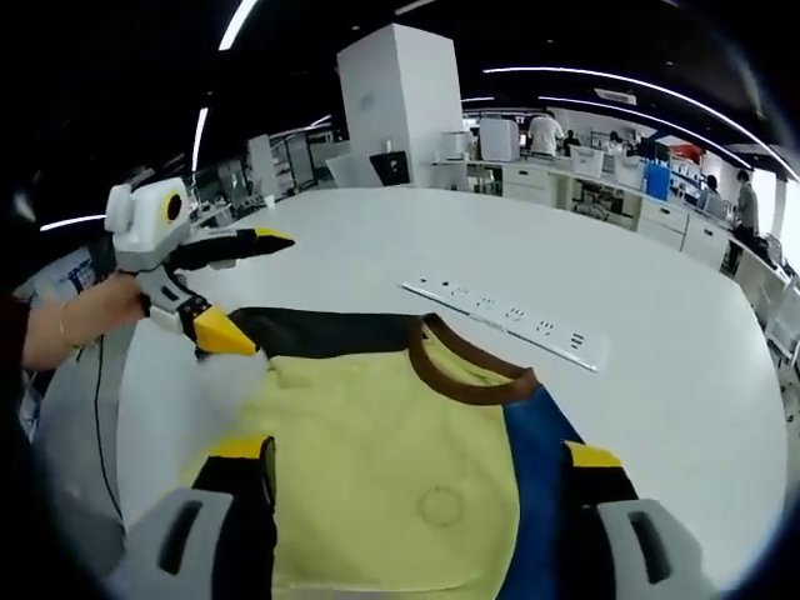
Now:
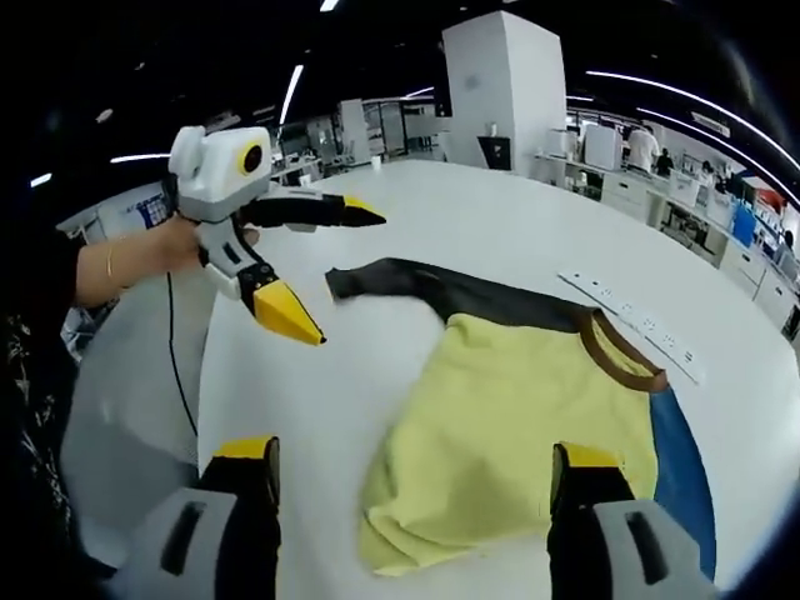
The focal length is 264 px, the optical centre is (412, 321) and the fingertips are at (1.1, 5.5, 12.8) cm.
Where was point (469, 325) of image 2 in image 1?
[283, 367]
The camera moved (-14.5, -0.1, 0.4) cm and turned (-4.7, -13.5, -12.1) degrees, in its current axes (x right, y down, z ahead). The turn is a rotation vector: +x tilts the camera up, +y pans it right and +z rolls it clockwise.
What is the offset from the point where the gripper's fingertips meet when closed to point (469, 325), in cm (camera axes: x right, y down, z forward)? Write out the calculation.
In image 1: (283, 367)
Lens distortion: too large to triangulate
Estimated depth ≈ 28.8 cm
Right of the camera = (x - centre x) * depth / focal length = (469 - 412) * 28.8 / 264 = 6.2 cm
Down from the camera = (y - centre y) * depth / focal length = (325 - 321) * 28.8 / 264 = 0.4 cm
From the fingertips = (right, down, depth) - fingertips = (6.2, 0.4, 28.8) - (1.1, 5.5, 12.8) = (5.1, -5.1, 16.0) cm
Would the fingertips close on that exact spot? no
